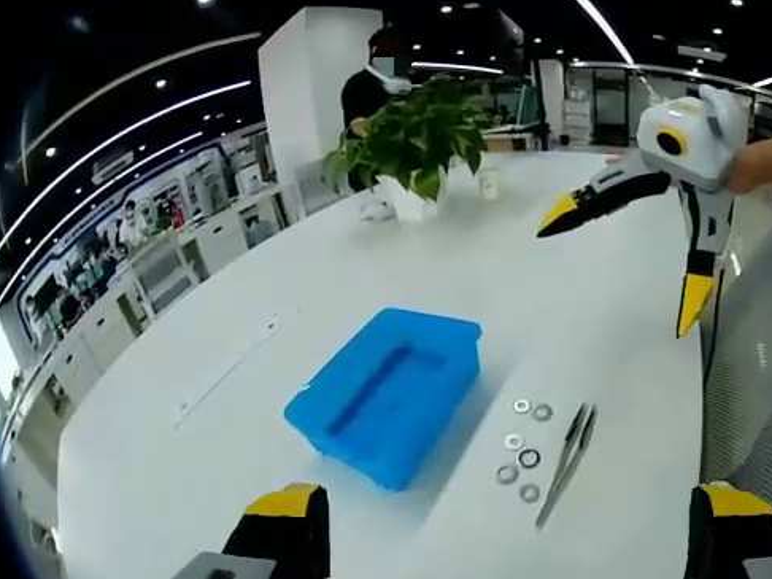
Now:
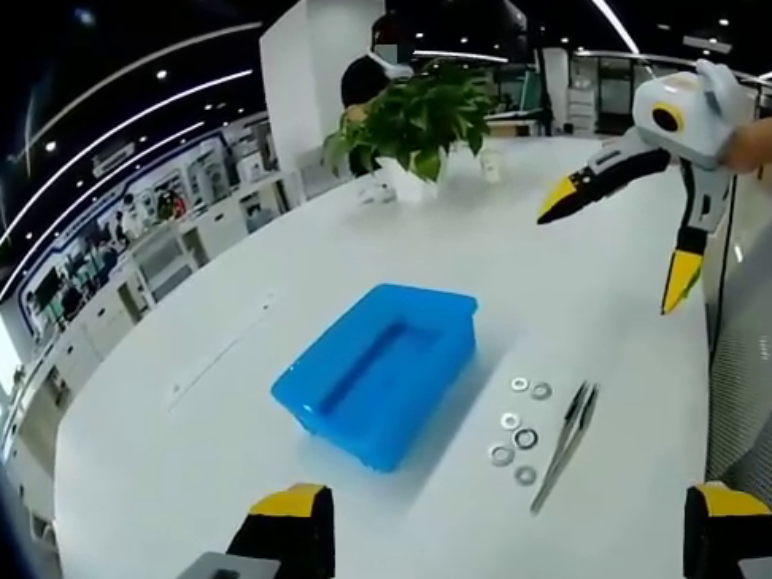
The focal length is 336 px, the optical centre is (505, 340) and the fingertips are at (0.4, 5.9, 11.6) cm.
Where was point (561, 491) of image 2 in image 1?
[564, 507]
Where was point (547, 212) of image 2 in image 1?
[545, 228]
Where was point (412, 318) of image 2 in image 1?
[417, 343]
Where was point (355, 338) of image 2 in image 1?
[363, 361]
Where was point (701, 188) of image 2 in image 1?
[705, 211]
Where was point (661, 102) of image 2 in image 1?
[665, 126]
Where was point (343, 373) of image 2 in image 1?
[352, 395]
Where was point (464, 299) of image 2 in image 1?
[468, 325]
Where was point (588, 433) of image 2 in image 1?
[587, 453]
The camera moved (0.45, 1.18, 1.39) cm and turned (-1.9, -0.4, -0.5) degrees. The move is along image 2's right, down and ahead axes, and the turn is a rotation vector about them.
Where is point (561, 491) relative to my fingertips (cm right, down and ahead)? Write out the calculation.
Match in image 1: (564, 507)
Lens distortion: too large to triangulate
Depth by eye ≈ 21.0 cm
Right of the camera ≈ 3.8 cm
Down from the camera ≈ 10.2 cm
Offset = (right, down, depth) - fingertips = (3.8, 10.2, 21.0) - (0.4, 5.9, 11.6) = (3.4, 4.3, 9.4) cm
Between the fingers? no
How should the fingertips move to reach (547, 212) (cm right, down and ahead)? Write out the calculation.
Match in image 1: (545, 228)
Lens distortion: too large to triangulate
Depth by eye ≈ 28.3 cm
Right of the camera ≈ 3.7 cm
Down from the camera ≈ -11.4 cm
Offset = (right, down, depth) - fingertips = (3.7, -11.4, 28.3) - (0.4, 5.9, 11.6) = (3.3, -17.3, 16.7) cm
Between the fingers? no
